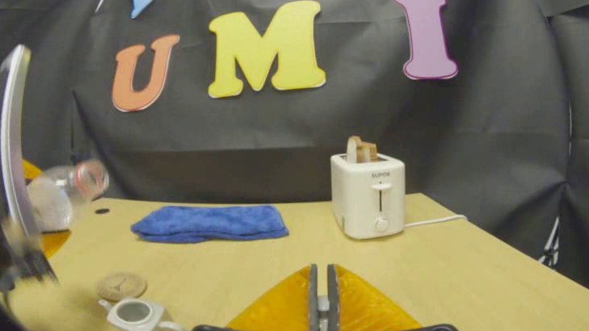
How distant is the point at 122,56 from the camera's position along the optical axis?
789mm

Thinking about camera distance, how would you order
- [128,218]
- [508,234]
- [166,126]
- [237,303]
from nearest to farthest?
[237,303] → [508,234] → [128,218] → [166,126]

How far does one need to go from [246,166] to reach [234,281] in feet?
1.370

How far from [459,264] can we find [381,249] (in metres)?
0.141

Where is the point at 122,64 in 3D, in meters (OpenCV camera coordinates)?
(-0.693, -0.428, 0.788)

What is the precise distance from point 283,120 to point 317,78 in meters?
0.156

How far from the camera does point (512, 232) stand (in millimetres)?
504

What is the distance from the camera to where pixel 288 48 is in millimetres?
662

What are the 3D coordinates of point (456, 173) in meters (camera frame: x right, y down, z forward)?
(0.424, 0.031, 0.591)

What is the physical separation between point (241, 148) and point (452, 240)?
576 millimetres

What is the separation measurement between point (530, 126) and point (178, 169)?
101.7 cm

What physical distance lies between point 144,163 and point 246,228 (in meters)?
0.506

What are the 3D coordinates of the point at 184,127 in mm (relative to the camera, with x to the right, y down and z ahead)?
(-340, -128, 745)

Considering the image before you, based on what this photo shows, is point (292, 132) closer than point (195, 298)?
No

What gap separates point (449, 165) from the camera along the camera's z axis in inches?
23.58

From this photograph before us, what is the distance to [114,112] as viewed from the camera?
2.593 ft

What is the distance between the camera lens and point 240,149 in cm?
71.4

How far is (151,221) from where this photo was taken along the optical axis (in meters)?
0.532

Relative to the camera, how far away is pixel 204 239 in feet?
1.659

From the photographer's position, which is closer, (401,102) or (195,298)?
(195,298)

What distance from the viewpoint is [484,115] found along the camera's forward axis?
1.707 feet

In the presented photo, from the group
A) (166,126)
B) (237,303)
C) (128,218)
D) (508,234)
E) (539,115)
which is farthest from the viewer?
(166,126)

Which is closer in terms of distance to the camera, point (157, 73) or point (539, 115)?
point (539, 115)
